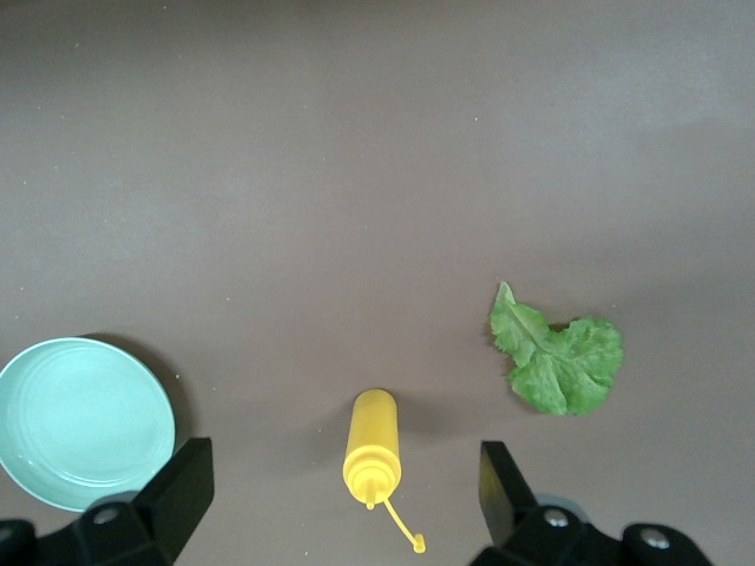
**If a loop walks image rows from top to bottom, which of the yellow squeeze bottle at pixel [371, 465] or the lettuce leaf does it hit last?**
the yellow squeeze bottle

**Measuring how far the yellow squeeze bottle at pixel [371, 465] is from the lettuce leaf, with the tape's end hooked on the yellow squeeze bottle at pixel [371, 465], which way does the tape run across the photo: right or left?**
right

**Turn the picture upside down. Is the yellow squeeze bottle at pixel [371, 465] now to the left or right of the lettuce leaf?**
right

